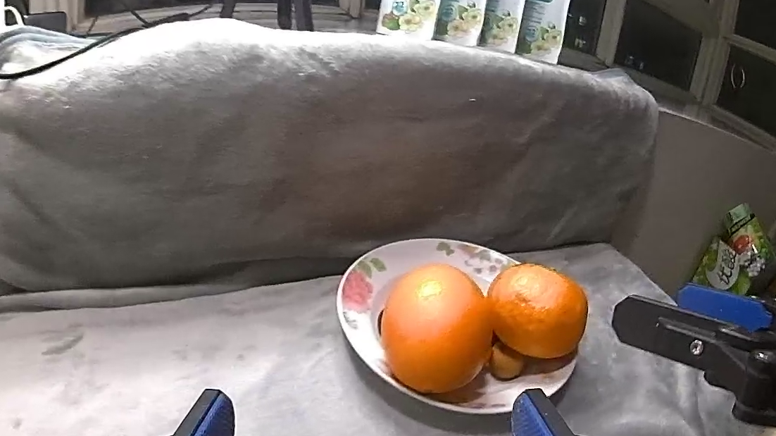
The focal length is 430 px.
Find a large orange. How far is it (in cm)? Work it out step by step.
Location: (438, 317)
Endpoints: (418, 268), (454, 389)
Size in pixels = √((454 - 418)² + (389 - 268)²) = 126 px
Actual size ≈ 7.0 cm
Depth = focal length · actual size / size in pixels = 430 · 7.0 / 126 = 23.9 cm
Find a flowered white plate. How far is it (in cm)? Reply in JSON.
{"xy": [364, 289], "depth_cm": 32.5}
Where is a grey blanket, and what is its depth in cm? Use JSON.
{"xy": [223, 152], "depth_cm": 26.8}
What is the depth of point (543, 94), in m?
0.338
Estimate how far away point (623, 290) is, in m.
0.396
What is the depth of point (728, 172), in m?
0.523
